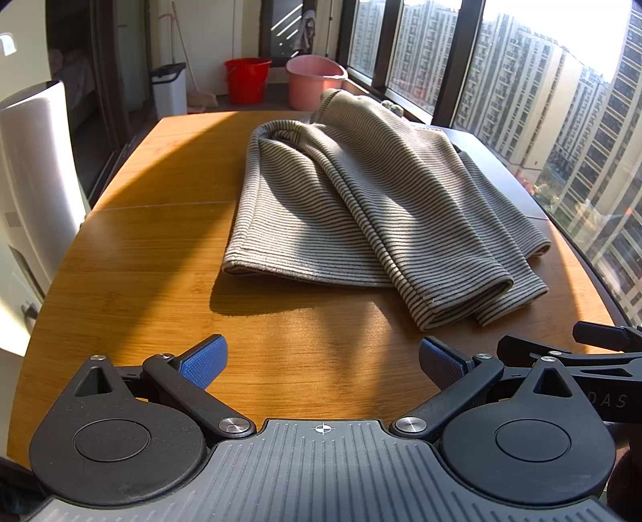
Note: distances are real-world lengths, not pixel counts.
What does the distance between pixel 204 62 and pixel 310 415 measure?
241.4cm

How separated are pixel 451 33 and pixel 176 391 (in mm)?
1630

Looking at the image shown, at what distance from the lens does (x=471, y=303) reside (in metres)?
0.201

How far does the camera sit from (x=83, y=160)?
121.2 cm

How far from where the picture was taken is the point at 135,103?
1.648 m

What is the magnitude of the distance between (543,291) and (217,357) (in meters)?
0.255

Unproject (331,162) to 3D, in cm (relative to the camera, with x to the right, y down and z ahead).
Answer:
(0.9, -9.6, 27.7)

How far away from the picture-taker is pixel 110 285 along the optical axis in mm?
201

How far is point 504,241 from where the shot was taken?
253 mm

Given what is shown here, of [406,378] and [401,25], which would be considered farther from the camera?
[401,25]

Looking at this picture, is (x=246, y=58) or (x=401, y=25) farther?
(x=246, y=58)

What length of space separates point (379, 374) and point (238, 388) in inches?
3.47

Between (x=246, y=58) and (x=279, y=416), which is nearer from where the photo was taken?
(x=279, y=416)

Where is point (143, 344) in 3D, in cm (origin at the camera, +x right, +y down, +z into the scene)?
(-12.2, 5.6, 17.3)

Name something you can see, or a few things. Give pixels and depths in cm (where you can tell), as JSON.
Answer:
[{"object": "red bucket", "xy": [247, 80], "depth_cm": 173.6}, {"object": "pink basin", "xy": [317, 83], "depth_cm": 167.0}, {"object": "wooden table", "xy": [160, 241], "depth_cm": 24.0}, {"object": "white appliance", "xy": [31, 169]}, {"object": "white bin", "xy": [171, 90], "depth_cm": 141.6}]

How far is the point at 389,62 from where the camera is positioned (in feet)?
5.113

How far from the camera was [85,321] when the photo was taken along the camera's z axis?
0.175 metres

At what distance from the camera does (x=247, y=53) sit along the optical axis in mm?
1863
